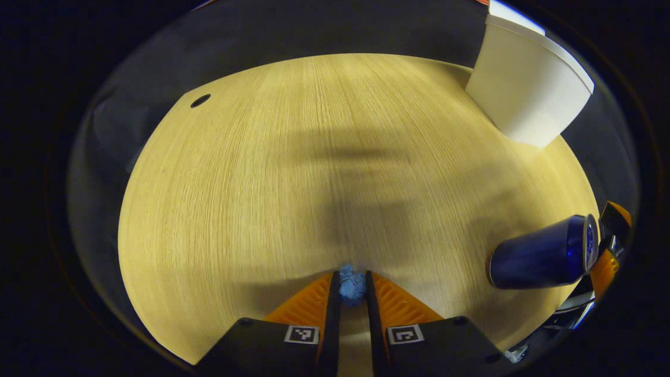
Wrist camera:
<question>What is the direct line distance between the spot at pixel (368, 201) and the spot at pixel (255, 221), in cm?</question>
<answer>10.0 cm.</answer>
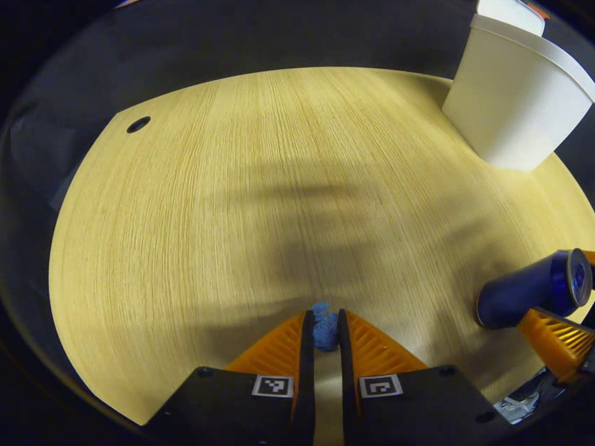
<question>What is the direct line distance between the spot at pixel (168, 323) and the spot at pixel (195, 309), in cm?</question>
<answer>3.2 cm.</answer>
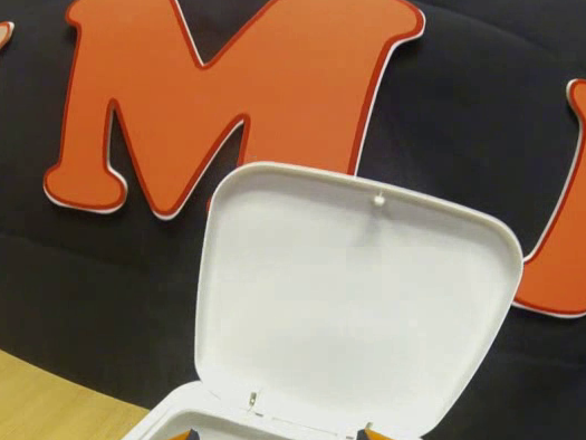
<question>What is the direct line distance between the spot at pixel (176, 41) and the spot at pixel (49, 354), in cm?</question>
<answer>55.4 cm.</answer>
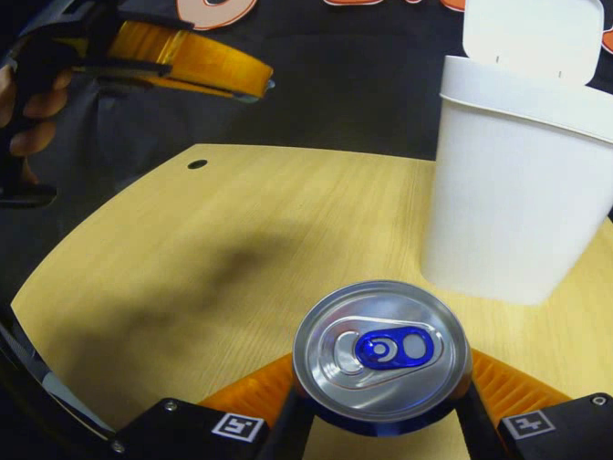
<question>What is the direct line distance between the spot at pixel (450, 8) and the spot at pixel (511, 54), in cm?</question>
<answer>16.7 cm.</answer>
